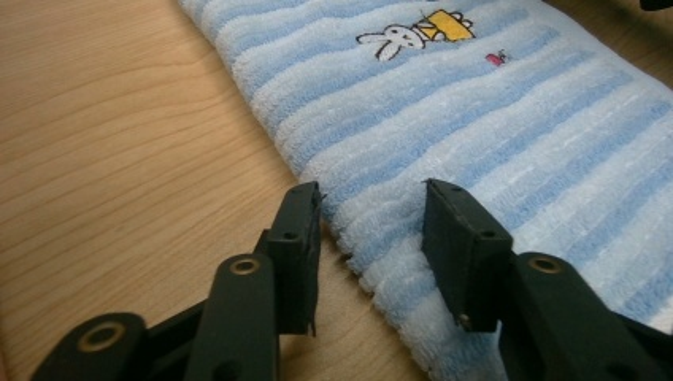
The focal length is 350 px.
Measured from the camera, the surface at (337,143) is 0.102 m away.
Measured from the camera, the surface at (402,29) is 0.151 m away.
The range from the camera to the surface at (26,321) is 0.096 m.
